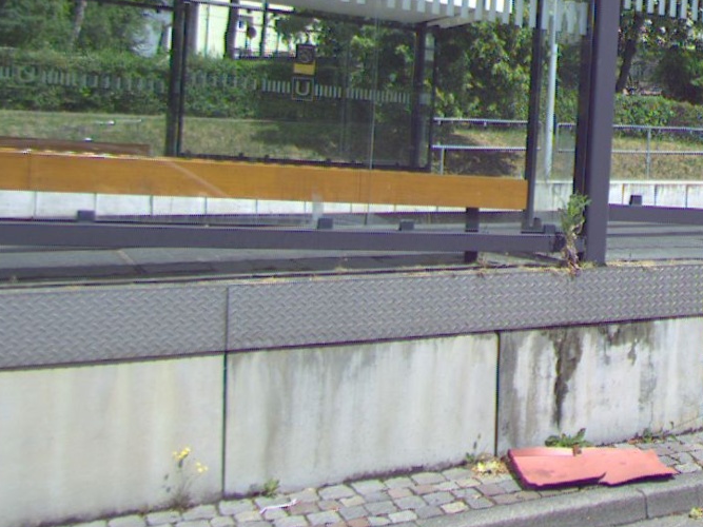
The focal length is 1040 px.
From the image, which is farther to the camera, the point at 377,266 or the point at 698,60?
the point at 698,60

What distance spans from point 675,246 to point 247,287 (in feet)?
7.85

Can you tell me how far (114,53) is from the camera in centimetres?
2771

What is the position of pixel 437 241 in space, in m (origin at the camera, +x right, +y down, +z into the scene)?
(0.41, -0.10, 4.95)

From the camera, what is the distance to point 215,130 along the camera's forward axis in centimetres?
2509

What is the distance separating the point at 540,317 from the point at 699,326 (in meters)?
0.93

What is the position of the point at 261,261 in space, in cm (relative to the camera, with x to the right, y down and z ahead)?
(-36, -1, 461)

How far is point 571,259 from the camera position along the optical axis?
4.79m

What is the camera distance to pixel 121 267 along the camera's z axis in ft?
14.7

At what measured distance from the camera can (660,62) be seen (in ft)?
141

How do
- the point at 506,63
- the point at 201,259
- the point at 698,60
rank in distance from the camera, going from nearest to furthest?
the point at 201,259 < the point at 506,63 < the point at 698,60

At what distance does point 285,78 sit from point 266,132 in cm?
447

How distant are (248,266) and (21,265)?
2.92 ft

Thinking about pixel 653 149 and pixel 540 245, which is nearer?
pixel 540 245

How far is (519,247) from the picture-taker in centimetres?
519

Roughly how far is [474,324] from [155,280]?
136 cm

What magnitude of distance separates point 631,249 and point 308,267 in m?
1.79

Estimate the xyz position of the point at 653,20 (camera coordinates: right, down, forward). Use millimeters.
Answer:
(10141, -7926, 33774)

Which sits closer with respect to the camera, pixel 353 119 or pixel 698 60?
pixel 353 119

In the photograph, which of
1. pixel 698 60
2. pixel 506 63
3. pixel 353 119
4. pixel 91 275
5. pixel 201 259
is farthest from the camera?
pixel 698 60

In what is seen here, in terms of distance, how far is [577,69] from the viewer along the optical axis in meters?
4.89

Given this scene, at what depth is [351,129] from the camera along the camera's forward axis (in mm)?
26232

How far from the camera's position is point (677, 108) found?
114ft
